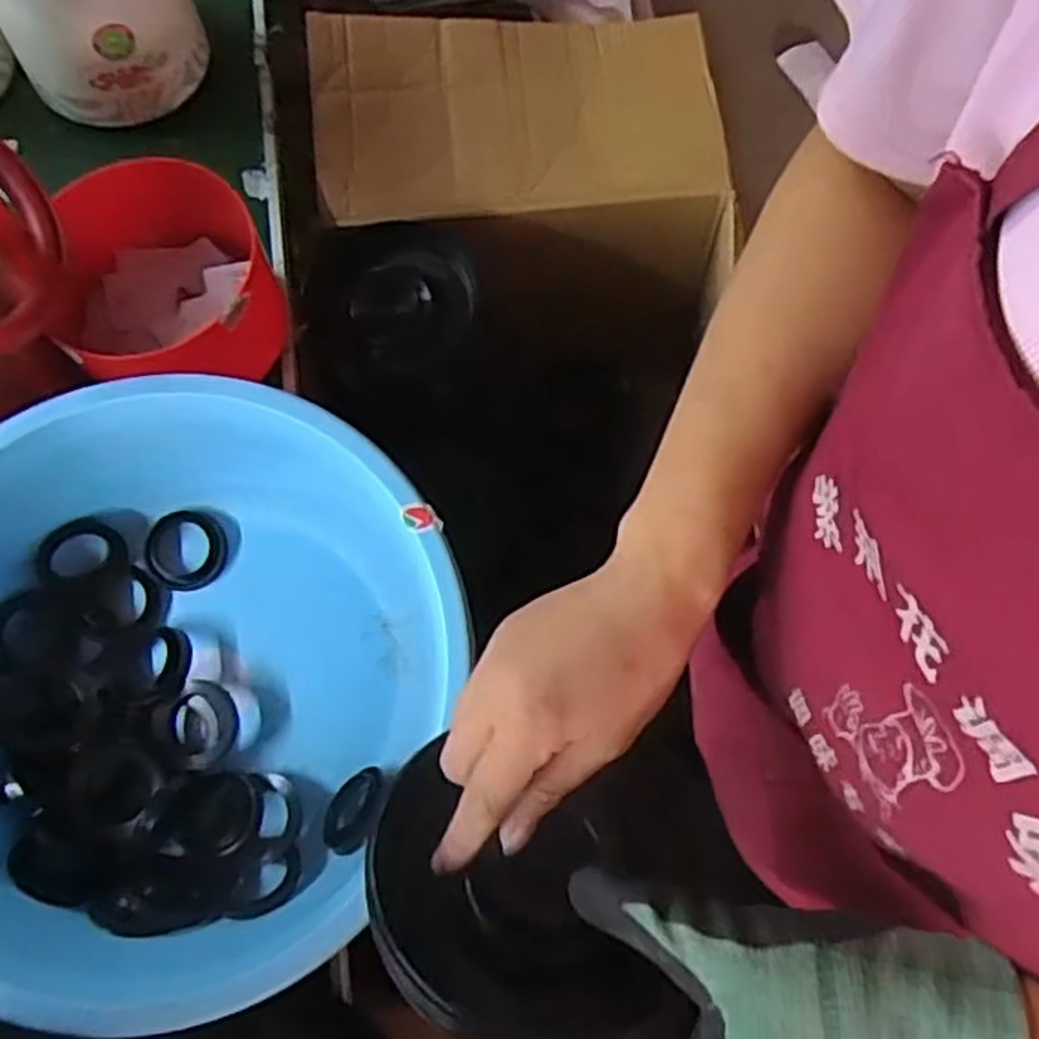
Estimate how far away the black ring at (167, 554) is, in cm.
65.4
